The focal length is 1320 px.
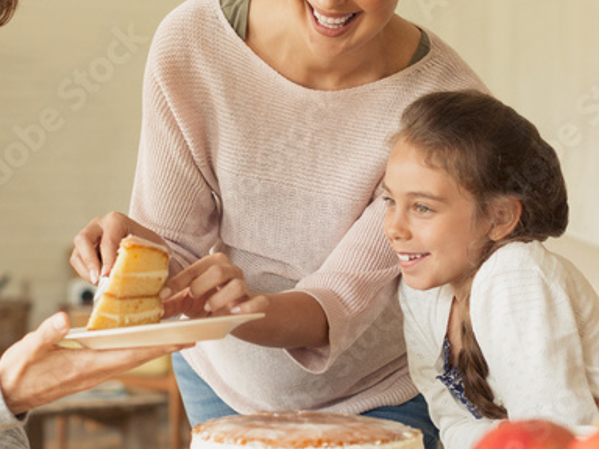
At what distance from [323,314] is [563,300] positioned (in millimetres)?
399

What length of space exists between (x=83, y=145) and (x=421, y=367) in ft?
23.3

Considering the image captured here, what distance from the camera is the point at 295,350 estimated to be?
7.32ft

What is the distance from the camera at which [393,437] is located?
162 cm

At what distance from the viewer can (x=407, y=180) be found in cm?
226

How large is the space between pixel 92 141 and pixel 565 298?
744 cm

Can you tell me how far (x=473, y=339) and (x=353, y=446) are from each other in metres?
0.72

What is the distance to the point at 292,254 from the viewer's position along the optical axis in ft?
7.83

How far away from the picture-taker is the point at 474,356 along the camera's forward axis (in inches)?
88.1

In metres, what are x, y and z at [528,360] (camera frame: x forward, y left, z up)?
(2.03, -0.35, -0.21)

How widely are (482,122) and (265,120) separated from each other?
38 centimetres

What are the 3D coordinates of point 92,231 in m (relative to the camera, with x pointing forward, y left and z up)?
(2.07, 0.32, -0.01)

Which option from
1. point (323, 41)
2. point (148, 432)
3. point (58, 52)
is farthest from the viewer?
point (58, 52)

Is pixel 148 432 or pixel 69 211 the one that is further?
pixel 69 211

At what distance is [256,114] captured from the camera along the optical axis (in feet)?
7.68

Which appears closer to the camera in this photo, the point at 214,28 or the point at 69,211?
the point at 214,28

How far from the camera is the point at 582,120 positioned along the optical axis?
7.15 m

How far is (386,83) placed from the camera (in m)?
2.37

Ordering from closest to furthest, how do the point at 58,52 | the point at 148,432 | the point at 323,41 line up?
the point at 323,41
the point at 148,432
the point at 58,52

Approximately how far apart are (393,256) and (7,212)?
22.5 ft

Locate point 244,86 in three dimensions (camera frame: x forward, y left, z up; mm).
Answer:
(2348, 97, 245)

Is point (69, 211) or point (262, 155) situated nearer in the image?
point (262, 155)

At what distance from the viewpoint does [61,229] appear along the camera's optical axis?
906 cm
